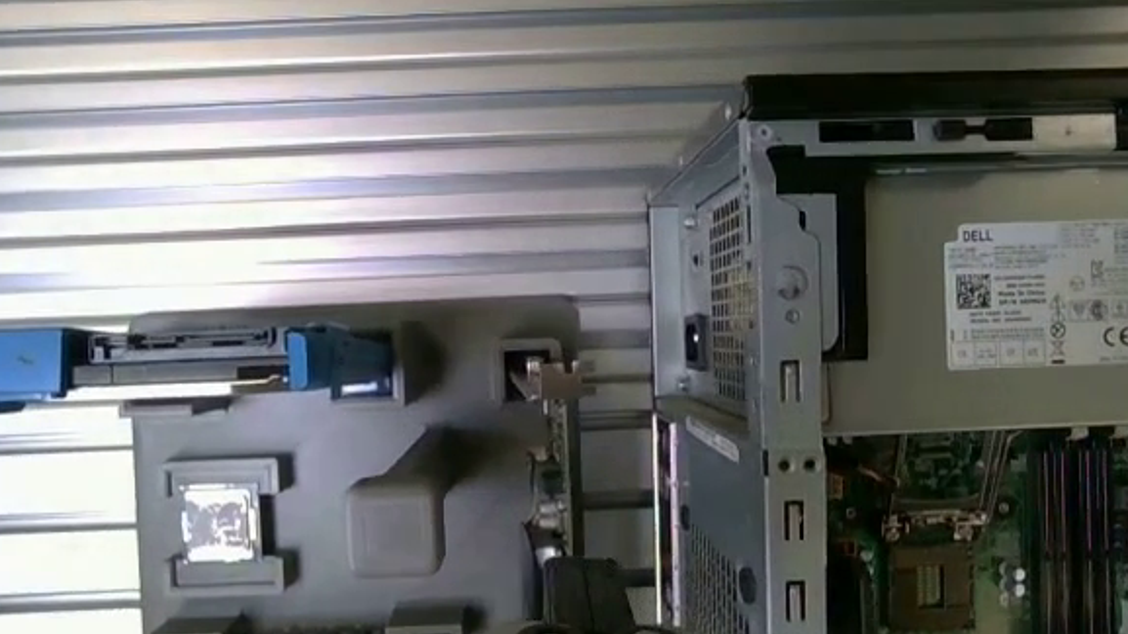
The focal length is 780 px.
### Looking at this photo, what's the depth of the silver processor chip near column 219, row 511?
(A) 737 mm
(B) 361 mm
B

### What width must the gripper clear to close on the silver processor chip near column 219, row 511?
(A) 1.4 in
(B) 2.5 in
A

